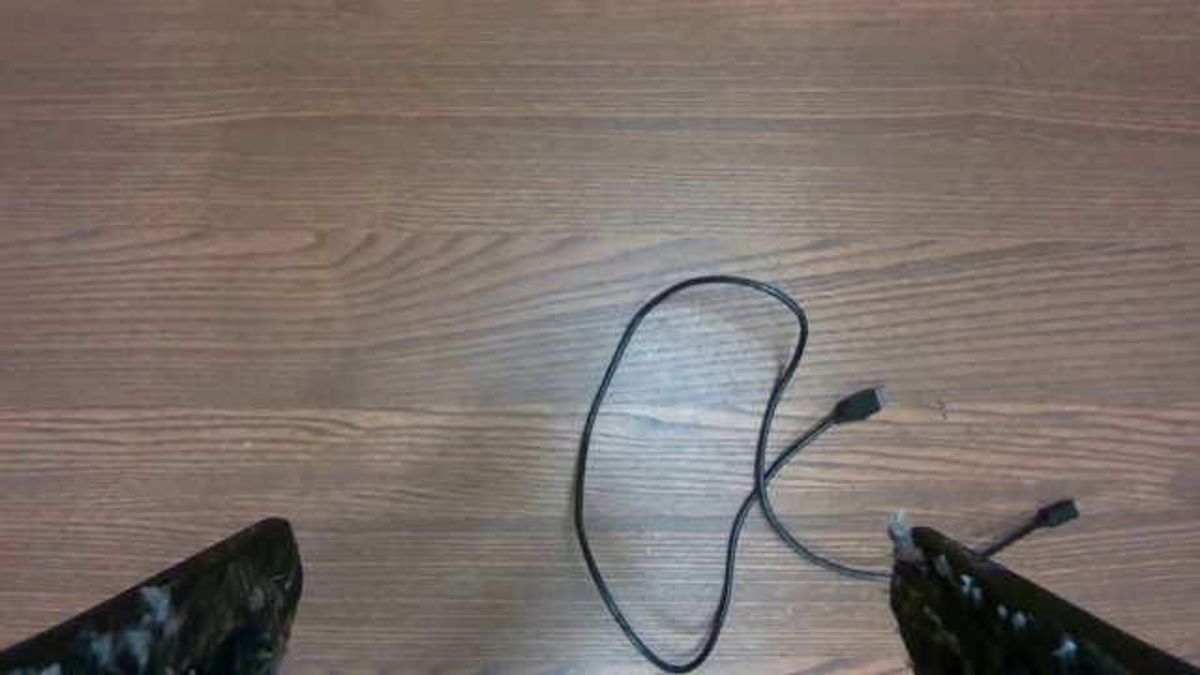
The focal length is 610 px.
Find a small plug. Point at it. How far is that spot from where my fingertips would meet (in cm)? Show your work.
Where the fingertips would meet: pixel (596, 554), depth ≈ 9.5 cm
Small plug: pixel (859, 404), depth ≈ 41.8 cm
Ahead = object depth - fingertip depth = 41.8 - 9.5 = 32.3 cm
Right of the fingertips ≈ 17.8 cm
Down from the fingertips ≈ 1.1 cm
Total distance = sqrt(ahead^2 + right^2 + down^2) = sqrt(32.3^2 + 17.8^2 + 1.1^2) = 36.9 cm
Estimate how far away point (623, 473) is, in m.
0.404
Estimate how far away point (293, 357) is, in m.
0.407
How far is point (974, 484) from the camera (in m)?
0.414
